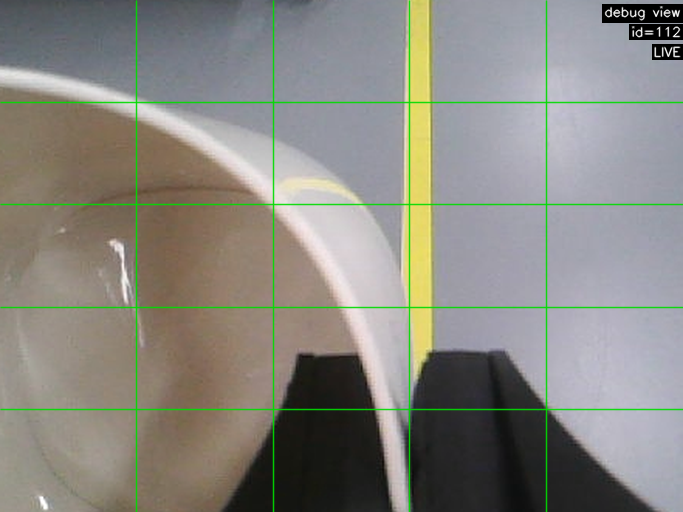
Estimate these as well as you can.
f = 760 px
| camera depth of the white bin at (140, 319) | 21 cm |
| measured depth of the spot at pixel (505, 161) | 147 cm |
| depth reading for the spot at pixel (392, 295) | 14 cm |
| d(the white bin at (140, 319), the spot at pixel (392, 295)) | 9 cm |
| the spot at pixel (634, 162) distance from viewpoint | 144 cm |
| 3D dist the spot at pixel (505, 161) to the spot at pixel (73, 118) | 137 cm |
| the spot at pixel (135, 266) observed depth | 20 cm |
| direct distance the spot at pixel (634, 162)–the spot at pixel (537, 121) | 21 cm |
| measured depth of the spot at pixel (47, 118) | 16 cm |
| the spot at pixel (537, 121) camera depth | 153 cm |
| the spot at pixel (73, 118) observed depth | 16 cm |
